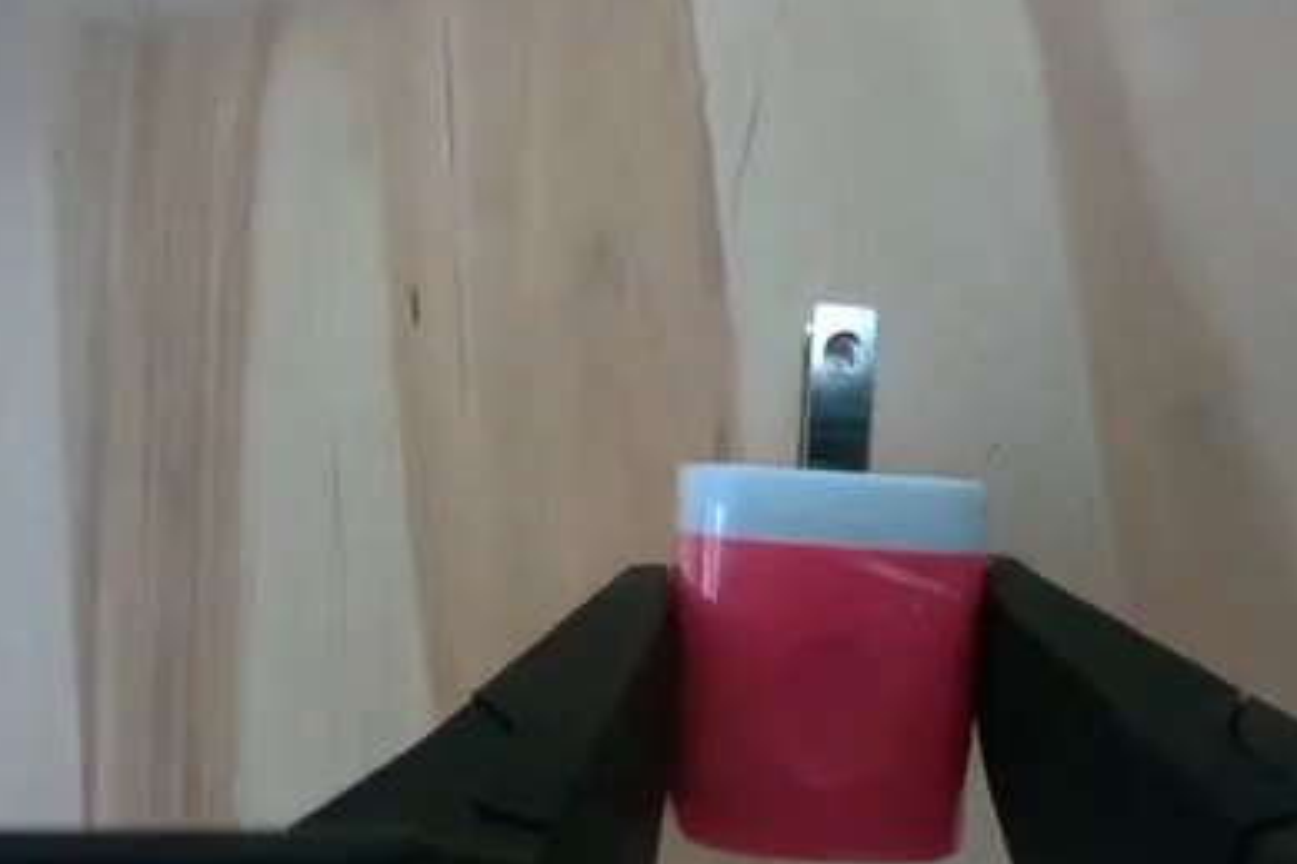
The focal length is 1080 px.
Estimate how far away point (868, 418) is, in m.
0.108
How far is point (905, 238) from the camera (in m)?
0.137
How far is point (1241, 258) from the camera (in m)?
0.136
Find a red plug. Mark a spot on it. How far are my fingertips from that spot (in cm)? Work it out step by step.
Where the fingertips would meet: at (829, 603), depth ≈ 11.0 cm
Red plug: at (818, 665), depth ≈ 9.4 cm
Forward = object depth - fingertip depth = 9.4 - 11.0 = -1.6 cm
Right of the fingertips ≈ -0.2 cm
Down from the fingertips ≈ 0.3 cm
Distance = √(forward² + right² + down²) = √((-1.6)² + (-0.2)² + 0.3²) = 1.6 cm
